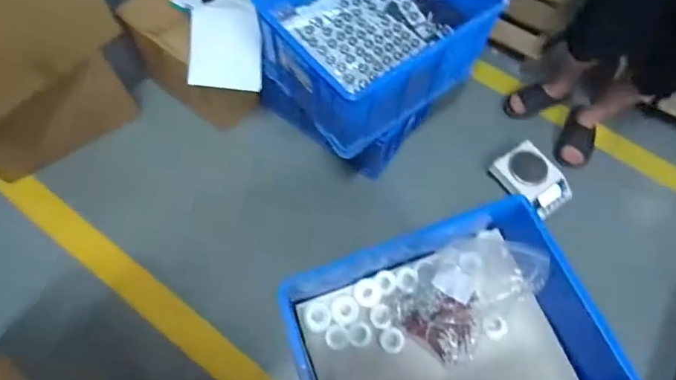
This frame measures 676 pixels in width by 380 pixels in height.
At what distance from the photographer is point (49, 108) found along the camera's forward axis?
57.34 inches

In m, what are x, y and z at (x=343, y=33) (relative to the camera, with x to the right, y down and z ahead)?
(0.016, -0.427, 1.151)

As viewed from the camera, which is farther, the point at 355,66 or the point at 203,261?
the point at 203,261

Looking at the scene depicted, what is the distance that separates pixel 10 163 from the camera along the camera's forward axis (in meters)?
1.481

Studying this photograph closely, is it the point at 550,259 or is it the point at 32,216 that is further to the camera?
the point at 32,216

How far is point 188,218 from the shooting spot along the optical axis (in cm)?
206.3

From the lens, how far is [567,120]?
1692 millimetres

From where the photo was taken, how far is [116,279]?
1.968 m

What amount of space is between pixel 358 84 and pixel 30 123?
1.139 meters

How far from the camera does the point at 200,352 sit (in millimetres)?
2008

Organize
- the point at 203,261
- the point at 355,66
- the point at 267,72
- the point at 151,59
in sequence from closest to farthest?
the point at 355,66 < the point at 267,72 < the point at 151,59 < the point at 203,261

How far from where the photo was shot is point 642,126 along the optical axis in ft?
5.206

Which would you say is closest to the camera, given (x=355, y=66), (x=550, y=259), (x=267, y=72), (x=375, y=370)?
(x=550, y=259)

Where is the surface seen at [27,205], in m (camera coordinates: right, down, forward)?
(-1.151, 0.054, 1.626)

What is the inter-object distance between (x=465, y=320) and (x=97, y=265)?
1.639 meters

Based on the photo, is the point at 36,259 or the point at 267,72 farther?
the point at 36,259

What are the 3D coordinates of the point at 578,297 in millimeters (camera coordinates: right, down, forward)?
(442, 194, 807)

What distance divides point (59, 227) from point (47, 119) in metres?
0.479

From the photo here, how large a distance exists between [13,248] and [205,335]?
0.843 m

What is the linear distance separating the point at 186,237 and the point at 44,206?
58.5 cm

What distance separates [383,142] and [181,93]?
2.925 feet

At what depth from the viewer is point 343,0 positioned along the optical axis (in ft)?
3.917

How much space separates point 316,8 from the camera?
118.6cm
